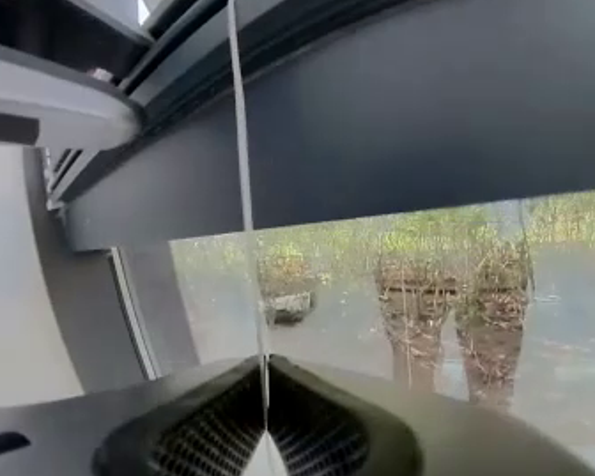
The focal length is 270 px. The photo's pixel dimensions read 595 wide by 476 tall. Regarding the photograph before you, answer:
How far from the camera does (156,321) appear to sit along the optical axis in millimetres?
434

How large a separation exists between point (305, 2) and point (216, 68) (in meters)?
0.042

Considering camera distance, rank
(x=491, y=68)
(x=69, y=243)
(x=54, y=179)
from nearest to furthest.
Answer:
(x=491, y=68) → (x=54, y=179) → (x=69, y=243)

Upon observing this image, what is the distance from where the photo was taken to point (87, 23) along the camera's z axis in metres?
0.085

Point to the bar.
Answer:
[503,68]

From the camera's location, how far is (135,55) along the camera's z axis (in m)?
0.104

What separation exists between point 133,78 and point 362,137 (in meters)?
0.123

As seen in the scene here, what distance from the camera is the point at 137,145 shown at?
150 millimetres

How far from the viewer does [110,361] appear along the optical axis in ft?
1.297

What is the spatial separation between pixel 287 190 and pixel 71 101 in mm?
87

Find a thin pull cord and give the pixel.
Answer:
[245, 193]

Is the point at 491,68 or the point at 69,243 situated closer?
the point at 491,68

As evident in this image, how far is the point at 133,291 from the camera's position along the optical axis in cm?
43.2

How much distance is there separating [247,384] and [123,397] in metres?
0.044

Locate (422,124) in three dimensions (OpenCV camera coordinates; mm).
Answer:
(36, -32, 71)

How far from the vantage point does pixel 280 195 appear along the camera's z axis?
0.103 metres

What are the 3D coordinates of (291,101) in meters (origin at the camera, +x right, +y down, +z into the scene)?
(-0.002, -0.049, 0.089)

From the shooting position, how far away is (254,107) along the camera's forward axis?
98 mm

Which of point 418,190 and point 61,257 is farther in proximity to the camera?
point 61,257
